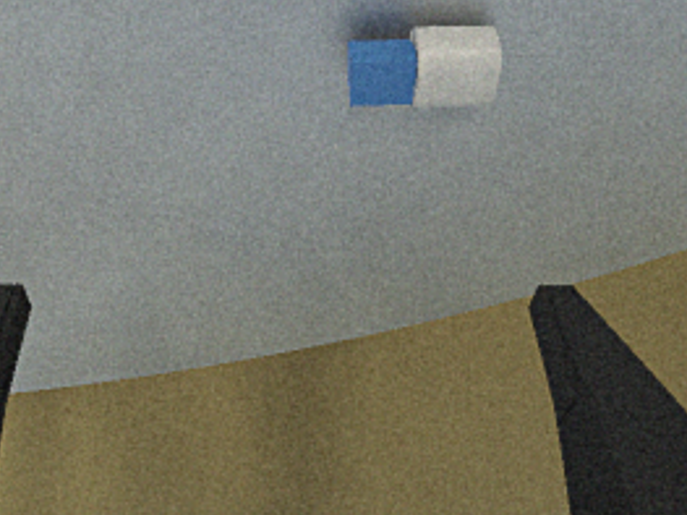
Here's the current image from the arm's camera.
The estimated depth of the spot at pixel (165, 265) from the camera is 255 millimetres.
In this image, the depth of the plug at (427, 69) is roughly 165 millimetres.
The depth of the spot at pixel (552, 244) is 262 millimetres.
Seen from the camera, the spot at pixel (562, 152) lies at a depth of 218 millimetres.
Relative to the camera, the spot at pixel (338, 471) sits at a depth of 656 millimetres.
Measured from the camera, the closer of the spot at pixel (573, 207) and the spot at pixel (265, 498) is the spot at pixel (573, 207).
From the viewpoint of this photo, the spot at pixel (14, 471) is 768 millimetres away.
